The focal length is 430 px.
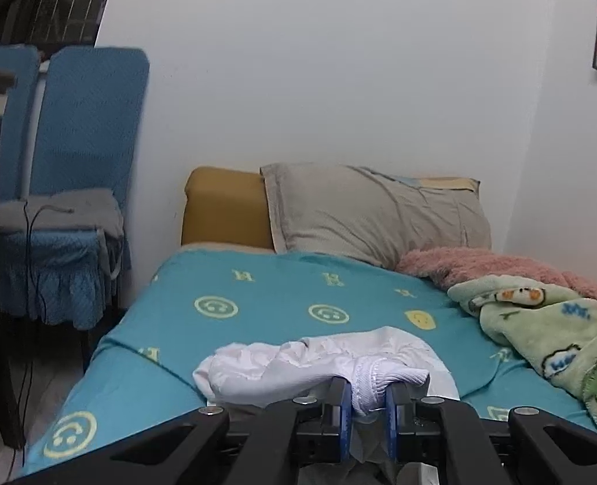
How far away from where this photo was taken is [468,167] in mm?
1363

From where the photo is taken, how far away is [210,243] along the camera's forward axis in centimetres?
113.6

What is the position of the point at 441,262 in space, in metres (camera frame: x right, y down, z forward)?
(0.355, 0.047, 1.039)

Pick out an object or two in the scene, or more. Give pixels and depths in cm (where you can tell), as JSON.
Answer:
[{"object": "grey pillow", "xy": [376, 213], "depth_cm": 115.8}, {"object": "tan headboard", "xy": [223, 210], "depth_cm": 120.2}, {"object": "white T-shirt", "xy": [323, 368]}, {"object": "teal bed sheet", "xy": [248, 320], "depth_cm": 69.3}]

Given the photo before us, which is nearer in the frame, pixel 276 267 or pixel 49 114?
pixel 276 267

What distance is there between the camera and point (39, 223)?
932 mm

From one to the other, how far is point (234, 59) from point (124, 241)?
2.114 feet

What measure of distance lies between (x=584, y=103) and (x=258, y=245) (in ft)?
3.56

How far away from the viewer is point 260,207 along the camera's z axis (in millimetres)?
1201

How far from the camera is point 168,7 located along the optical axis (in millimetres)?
1224

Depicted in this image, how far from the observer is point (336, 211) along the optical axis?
1.14 m

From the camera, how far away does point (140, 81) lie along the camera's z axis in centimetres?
125.2

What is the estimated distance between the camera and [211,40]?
1253mm

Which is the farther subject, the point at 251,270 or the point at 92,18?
the point at 92,18

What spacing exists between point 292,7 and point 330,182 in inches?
23.75

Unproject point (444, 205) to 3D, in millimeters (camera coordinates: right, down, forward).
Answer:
(424, -112, 1220)

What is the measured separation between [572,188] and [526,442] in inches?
52.25

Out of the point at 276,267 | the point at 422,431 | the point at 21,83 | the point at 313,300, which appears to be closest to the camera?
the point at 422,431
